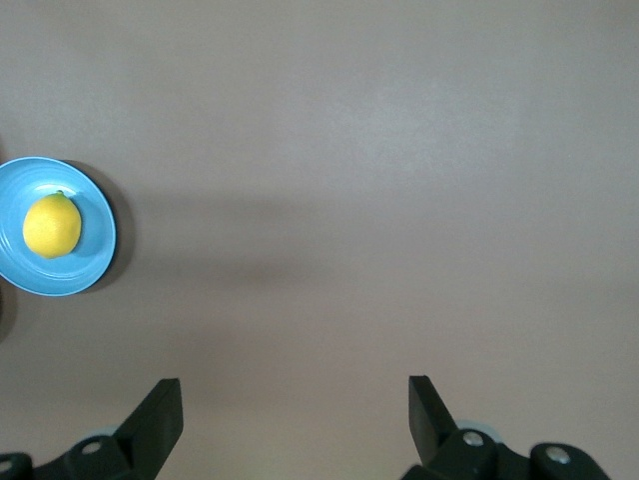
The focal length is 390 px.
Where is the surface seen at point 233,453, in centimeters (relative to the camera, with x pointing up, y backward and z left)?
(-34.8, -63.0, 14.6)

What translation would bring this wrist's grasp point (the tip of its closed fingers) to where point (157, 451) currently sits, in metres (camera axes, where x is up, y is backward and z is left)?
(-0.009, 0.038, 0.043)

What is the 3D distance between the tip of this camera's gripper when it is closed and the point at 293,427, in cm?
51.3

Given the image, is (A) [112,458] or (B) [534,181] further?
(B) [534,181]

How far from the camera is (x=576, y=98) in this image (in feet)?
1.664

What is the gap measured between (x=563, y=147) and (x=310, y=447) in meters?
0.587

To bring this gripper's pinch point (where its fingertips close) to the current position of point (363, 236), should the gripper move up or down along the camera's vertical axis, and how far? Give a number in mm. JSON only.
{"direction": "up", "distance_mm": 67}

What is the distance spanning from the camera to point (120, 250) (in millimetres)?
570

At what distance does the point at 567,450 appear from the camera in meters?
0.095

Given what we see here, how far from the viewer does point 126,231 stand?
1.850ft

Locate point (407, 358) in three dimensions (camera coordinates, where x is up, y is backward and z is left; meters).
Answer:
(-0.178, -0.587, -0.131)

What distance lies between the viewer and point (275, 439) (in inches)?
24.51

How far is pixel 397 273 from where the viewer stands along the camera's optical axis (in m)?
0.562

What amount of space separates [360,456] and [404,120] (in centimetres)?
52.4

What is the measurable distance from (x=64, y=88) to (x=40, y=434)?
55.3 cm

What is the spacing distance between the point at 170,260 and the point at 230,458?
1.126 ft

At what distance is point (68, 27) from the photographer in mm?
510

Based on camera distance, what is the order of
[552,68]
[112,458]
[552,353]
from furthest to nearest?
[552,353] → [552,68] → [112,458]

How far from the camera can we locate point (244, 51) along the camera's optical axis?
1.671ft

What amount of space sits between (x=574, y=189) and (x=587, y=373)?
0.930ft

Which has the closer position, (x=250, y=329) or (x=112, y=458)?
(x=112, y=458)

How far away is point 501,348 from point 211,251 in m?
0.458

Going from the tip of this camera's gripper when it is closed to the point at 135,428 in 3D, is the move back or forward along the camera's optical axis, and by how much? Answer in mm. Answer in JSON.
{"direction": "back", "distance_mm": 50}

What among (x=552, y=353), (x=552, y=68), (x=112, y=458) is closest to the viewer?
(x=112, y=458)

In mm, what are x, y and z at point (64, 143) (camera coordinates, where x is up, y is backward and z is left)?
(139, -541, 364)

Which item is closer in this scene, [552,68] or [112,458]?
[112,458]

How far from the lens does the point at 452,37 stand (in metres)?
0.498
